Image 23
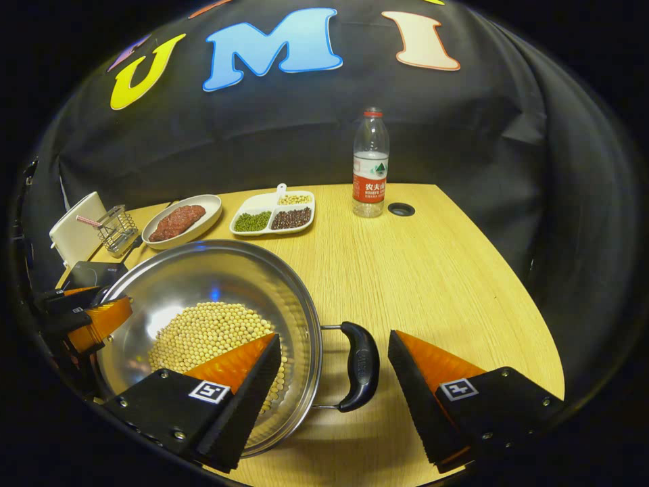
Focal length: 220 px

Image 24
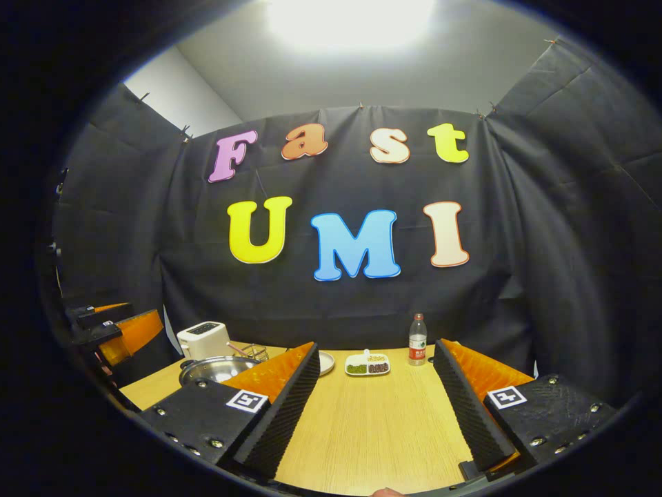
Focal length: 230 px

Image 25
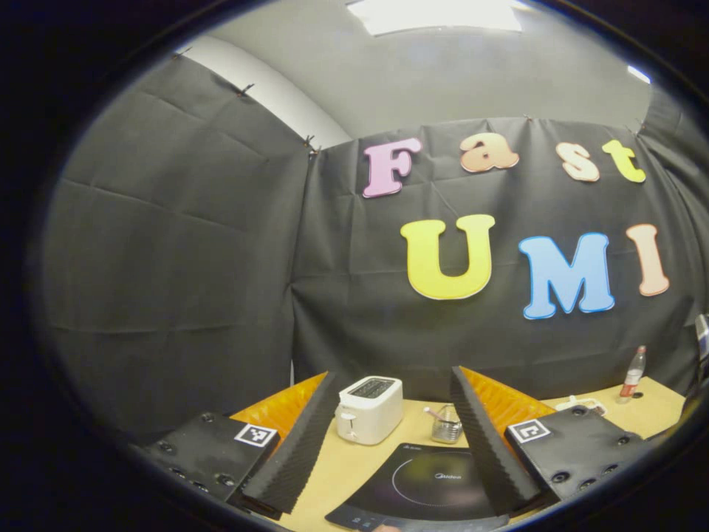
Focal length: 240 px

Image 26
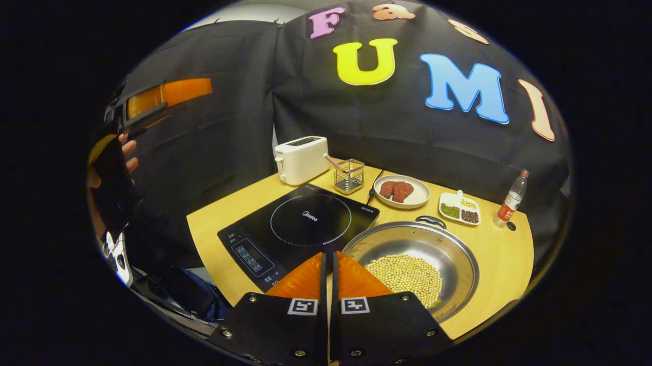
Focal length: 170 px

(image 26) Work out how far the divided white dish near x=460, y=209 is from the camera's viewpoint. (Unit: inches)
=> about 15.9 inches
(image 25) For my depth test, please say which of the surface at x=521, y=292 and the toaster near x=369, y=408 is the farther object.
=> the surface at x=521, y=292
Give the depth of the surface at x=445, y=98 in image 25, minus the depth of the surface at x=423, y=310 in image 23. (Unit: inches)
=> 66.2 inches
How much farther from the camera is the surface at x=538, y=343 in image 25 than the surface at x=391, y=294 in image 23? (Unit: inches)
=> 13.7 inches
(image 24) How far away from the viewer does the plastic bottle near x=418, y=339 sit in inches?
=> about 24.7 inches
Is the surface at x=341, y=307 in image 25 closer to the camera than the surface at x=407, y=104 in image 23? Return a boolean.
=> false
